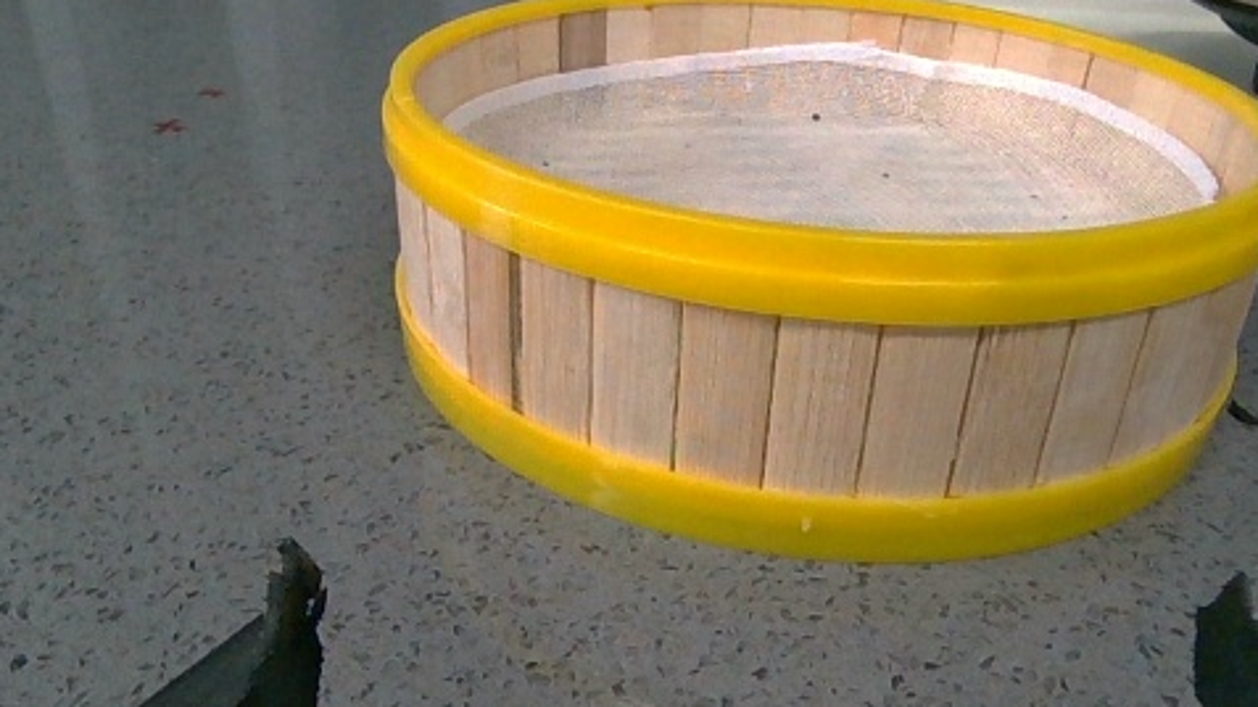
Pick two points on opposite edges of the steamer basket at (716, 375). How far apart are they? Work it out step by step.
Physical size ≈ 17.5 cm
Edge pixels: (402, 231), (1242, 315)
Size in the image = sqrt((1242 - 402)^2 + (315 - 231)^2) = 844 px
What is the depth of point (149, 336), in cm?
26.8
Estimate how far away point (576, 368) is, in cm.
20.1
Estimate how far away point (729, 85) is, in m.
0.360
